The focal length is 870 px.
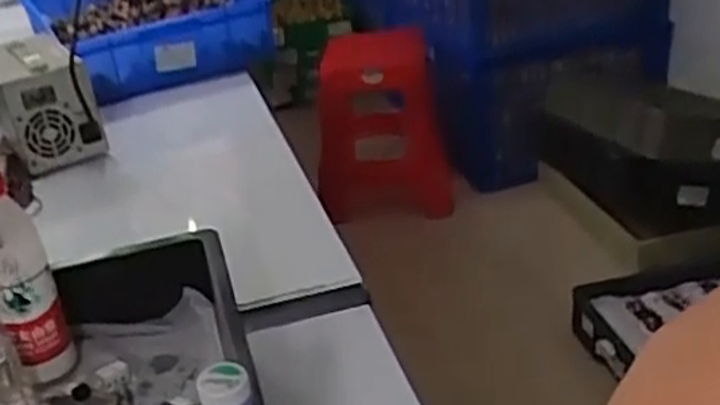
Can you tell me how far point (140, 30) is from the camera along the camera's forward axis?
1.832 m

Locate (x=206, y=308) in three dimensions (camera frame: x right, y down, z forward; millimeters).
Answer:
(-158, 109, 883)

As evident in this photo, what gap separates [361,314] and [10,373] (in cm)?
35.9

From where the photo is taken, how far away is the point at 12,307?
2.551 ft

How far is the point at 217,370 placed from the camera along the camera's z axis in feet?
1.764

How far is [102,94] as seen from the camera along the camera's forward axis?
1.683 meters

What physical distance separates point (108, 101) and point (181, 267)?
940mm

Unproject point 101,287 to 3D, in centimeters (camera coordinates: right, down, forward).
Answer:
(-26.1, 8.5, 86.5)

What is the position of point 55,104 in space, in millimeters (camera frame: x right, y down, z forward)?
(-471, -152, 1339)

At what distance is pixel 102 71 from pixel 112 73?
0.066 m

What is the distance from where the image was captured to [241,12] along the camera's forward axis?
217.9 cm

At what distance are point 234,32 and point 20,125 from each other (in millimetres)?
821

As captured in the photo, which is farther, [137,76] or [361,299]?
[137,76]

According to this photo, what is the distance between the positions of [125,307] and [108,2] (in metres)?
1.674

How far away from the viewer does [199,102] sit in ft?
6.194

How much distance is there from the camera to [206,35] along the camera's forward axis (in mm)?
1934

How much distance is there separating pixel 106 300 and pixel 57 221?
20.67 inches

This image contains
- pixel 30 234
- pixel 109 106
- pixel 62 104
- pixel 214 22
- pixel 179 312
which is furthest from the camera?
pixel 214 22

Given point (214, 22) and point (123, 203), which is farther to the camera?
point (214, 22)

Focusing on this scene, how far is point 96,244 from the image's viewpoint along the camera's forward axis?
139.9 cm

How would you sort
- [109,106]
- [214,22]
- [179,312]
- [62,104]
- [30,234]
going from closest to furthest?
1. [30,234]
2. [179,312]
3. [62,104]
4. [109,106]
5. [214,22]

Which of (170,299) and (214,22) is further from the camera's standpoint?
(214,22)

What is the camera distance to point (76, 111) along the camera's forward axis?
1359 mm
